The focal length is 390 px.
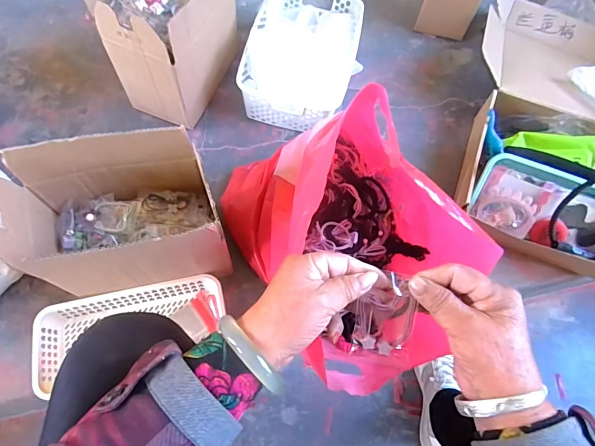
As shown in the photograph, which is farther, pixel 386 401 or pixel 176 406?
pixel 386 401

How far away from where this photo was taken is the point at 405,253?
581mm

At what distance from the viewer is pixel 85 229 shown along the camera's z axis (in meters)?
0.557

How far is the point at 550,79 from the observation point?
2.519 ft

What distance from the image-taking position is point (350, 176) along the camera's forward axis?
0.595m

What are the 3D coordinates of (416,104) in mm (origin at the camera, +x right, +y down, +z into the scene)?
(245, -244, 824)

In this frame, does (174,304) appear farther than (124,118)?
No

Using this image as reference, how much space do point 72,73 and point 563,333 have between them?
1.168 metres

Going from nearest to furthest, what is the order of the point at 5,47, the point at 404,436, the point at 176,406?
the point at 176,406 → the point at 404,436 → the point at 5,47

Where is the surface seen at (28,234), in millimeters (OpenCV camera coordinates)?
(-338, 14, 481)

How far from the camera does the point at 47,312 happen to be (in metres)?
0.547

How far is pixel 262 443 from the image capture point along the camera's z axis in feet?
2.300

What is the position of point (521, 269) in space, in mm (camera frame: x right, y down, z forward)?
(382, 81, 669)

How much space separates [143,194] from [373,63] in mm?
559

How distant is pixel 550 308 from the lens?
2.789 feet

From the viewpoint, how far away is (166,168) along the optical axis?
548 millimetres

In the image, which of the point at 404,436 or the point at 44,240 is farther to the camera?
the point at 404,436

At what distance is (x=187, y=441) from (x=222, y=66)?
0.713 m

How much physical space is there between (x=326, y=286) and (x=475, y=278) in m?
0.113

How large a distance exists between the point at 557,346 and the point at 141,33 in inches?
38.64

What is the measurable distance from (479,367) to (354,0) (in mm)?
762

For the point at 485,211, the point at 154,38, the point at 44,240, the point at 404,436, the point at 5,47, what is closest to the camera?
the point at 44,240

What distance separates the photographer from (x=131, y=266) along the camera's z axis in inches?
19.66
